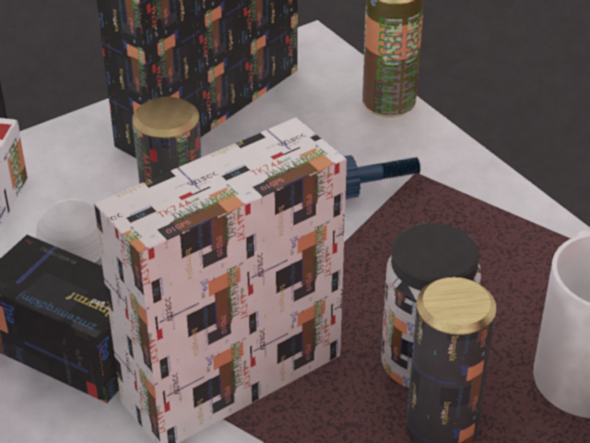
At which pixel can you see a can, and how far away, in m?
(450,361), 0.843 m

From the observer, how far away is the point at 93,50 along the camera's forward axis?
9.450 feet

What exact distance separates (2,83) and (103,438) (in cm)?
197.4

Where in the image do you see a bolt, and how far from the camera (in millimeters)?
(376,173), 1122 millimeters

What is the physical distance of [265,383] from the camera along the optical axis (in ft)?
3.10

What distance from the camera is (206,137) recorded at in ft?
3.95

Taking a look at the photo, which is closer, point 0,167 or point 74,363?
point 74,363

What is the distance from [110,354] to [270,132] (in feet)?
0.68

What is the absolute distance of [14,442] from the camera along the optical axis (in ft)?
3.04

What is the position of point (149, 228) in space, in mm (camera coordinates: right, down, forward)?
(-92, 4, 804)

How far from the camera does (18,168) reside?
1133 mm

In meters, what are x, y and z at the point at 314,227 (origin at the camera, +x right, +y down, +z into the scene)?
(0.014, 0.004, 0.879)

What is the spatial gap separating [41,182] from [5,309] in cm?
23.0

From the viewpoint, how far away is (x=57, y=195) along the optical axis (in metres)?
1.14

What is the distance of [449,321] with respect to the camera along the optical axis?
0.83 meters

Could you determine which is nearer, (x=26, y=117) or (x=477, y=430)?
(x=477, y=430)

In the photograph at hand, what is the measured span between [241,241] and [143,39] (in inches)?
11.97

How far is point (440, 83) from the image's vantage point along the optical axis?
2.78 metres

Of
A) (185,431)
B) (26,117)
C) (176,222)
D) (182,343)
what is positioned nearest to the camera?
(176,222)
